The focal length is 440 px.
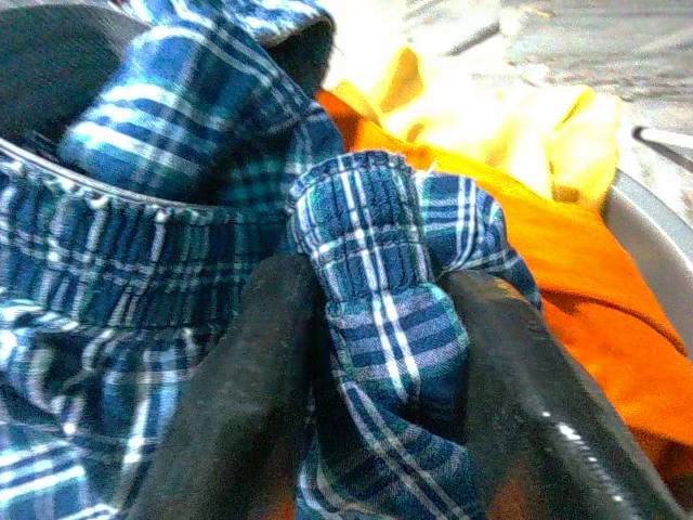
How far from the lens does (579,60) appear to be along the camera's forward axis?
42.55 inches

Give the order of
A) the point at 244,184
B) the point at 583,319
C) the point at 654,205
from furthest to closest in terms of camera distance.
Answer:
the point at 654,205
the point at 583,319
the point at 244,184

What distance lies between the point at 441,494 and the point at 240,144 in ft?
0.275

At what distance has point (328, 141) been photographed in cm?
11.5

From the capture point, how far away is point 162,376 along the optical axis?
3.51 inches

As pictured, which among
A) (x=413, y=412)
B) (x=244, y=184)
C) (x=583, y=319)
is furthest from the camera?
(x=583, y=319)

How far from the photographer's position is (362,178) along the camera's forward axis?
84 mm

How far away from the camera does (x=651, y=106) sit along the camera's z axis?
0.978 metres

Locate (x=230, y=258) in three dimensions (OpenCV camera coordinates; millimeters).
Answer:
(-27, -1, 100)

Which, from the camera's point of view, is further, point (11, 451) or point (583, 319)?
point (583, 319)

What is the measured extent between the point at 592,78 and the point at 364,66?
3.489 feet

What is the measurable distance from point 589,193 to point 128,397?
21.4 cm

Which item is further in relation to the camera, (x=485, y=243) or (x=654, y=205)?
(x=654, y=205)

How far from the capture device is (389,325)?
7.7 centimetres

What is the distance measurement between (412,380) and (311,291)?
2.5 centimetres

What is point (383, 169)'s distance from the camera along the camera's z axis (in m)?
0.086

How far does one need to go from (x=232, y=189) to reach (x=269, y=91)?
24 millimetres

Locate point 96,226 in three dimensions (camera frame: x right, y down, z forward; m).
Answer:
(-0.047, -0.007, 0.081)

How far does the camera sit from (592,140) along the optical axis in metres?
0.215

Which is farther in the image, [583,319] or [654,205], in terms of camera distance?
[654,205]

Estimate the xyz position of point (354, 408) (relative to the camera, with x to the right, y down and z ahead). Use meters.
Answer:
(0.001, 0.026, 0.077)

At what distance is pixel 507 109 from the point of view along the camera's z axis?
0.229 meters

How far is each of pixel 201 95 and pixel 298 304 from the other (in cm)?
5.0
